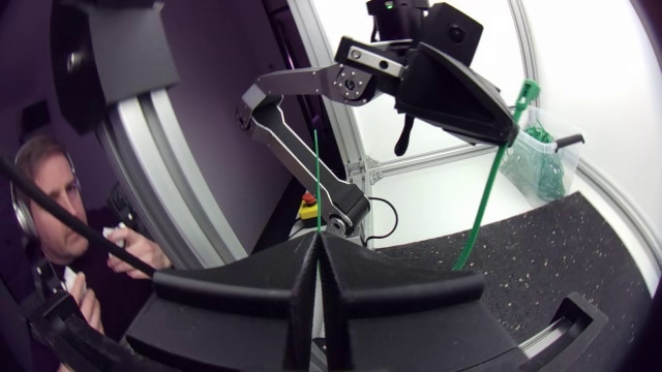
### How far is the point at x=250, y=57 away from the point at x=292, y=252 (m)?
2.733 m

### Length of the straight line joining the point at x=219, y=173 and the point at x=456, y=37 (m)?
1.756 m

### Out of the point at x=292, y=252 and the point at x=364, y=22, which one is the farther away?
the point at x=364, y=22

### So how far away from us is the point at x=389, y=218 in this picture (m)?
0.578 m

